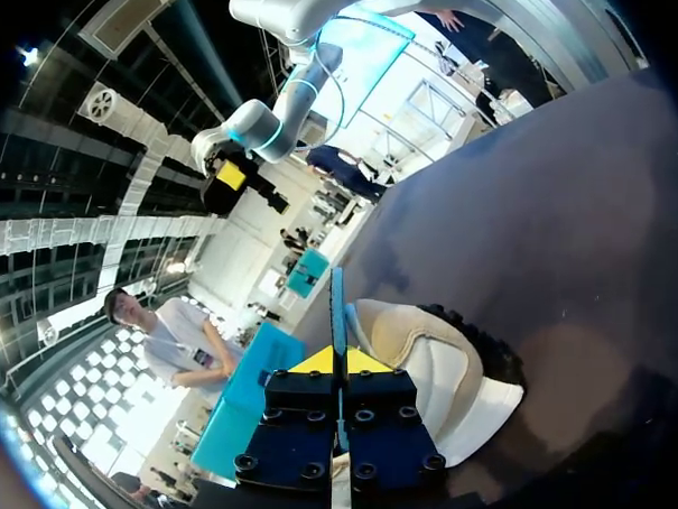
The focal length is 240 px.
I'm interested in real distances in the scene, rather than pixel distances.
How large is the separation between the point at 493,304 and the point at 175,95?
19.695ft

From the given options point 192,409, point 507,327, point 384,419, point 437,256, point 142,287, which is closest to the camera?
point 384,419

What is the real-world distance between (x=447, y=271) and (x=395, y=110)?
344.3 centimetres

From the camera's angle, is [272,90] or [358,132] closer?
[358,132]

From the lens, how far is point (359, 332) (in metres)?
0.11

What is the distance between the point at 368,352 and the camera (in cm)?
10.8

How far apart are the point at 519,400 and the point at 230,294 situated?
7442 millimetres

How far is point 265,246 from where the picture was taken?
654.4 cm

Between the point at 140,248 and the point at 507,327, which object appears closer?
the point at 507,327

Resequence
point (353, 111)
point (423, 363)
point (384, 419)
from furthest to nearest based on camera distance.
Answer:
point (353, 111) > point (423, 363) > point (384, 419)

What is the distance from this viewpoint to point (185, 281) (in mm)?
6528

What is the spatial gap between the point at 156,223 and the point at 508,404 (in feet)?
23.51

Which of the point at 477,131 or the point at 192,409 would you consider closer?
the point at 477,131

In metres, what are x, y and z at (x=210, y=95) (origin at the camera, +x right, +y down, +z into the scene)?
(-3.063, -3.764, 4.070)

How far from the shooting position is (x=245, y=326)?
19.973 feet

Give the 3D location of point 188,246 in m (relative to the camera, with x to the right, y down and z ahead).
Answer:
(-4.895, -0.283, 6.622)

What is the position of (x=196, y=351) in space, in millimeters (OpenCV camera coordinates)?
(-700, 474, 942)

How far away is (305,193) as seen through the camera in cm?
595.3

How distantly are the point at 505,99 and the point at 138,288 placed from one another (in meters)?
9.24

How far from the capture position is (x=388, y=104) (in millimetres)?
2872

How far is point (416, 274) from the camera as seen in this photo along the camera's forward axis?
33.4cm

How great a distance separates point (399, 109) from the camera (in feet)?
9.33

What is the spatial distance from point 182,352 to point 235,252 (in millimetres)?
6071
